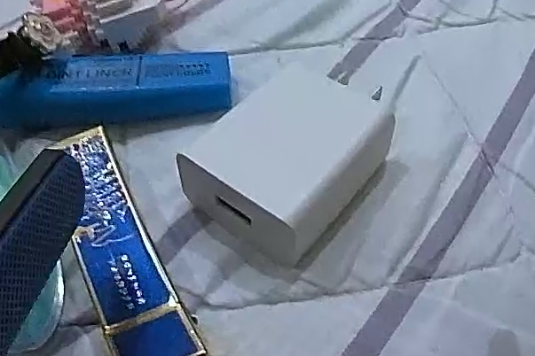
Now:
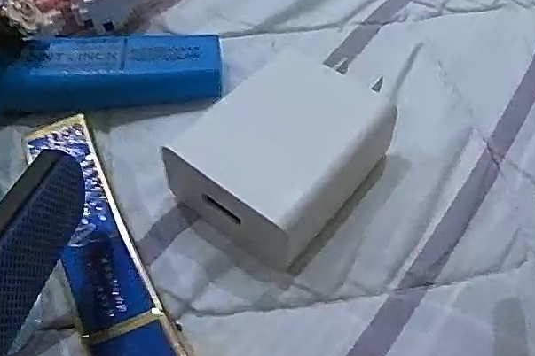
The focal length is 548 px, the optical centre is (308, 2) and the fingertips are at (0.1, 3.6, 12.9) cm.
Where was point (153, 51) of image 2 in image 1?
[166, 68]
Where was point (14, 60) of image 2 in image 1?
[35, 78]
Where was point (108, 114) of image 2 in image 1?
[125, 127]
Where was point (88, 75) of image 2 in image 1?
[105, 91]
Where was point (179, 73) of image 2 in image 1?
[191, 88]
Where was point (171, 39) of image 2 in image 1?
[182, 56]
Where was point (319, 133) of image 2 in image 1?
[322, 140]
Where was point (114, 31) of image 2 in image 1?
[129, 50]
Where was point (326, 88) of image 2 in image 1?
[328, 98]
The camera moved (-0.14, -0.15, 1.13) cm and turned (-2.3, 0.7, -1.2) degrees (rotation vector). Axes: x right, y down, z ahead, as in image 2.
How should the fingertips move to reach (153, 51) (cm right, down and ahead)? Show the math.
In image 1: (166, 68)
Lens distortion: small
Without the rotation = (166, 68) rotated by (2.3, -0.7, 1.2) degrees = (158, 43)
Shift in y = 43 − 51 = -8 px, too small to triangulate
Depth ≈ 16.1 cm
Right of the camera ≈ -4.7 cm
Down from the camera ≈ 1.5 cm
Offset = (right, down, depth) − fingertips = (-4.7, 1.5, 16.1) − (0.1, 3.6, 12.9) = (-4.8, -2.1, 3.2) cm
Between the fingers? no
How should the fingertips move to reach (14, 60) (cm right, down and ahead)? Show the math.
In image 1: (35, 78)
Lens distortion: too large to triangulate
Depth ≈ 15.0 cm
Right of the camera ≈ -9.0 cm
Down from the camera ≈ 1.8 cm
Offset = (right, down, depth) − fingertips = (-9.0, 1.8, 15.0) − (0.1, 3.6, 12.9) = (-9.1, -1.8, 2.1) cm
Between the fingers? no
